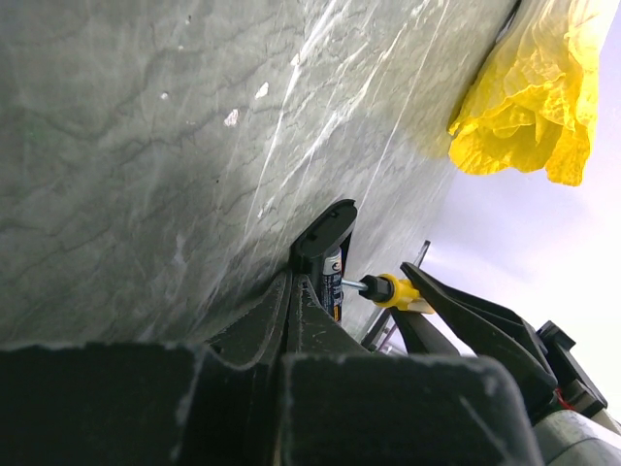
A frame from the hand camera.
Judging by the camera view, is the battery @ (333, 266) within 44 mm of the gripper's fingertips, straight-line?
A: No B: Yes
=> B
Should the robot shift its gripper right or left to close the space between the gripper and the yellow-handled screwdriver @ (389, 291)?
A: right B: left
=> A
